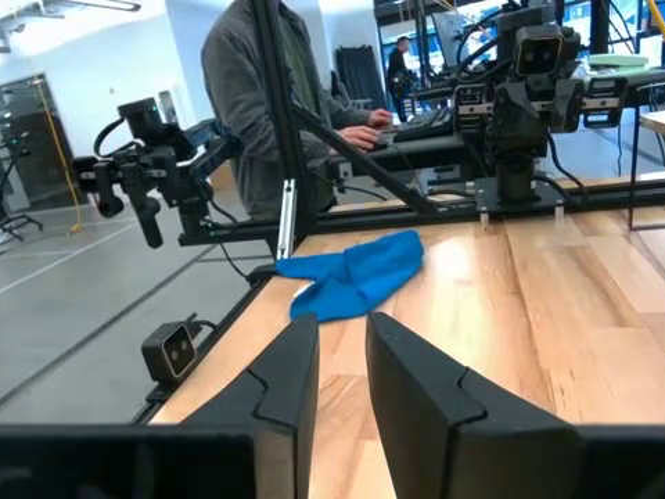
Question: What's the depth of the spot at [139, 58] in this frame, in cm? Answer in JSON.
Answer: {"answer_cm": 487.4}

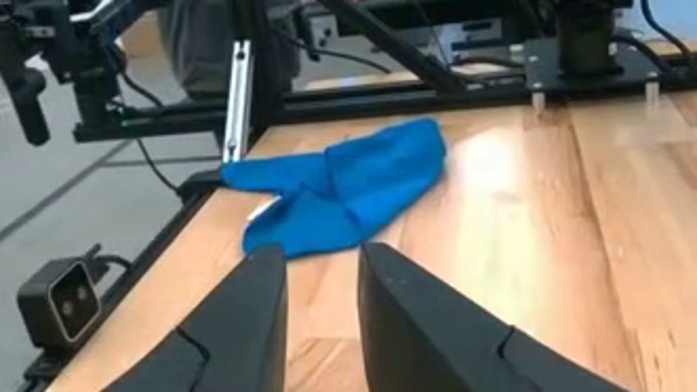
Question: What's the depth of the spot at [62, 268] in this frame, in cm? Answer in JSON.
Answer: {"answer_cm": 44.2}

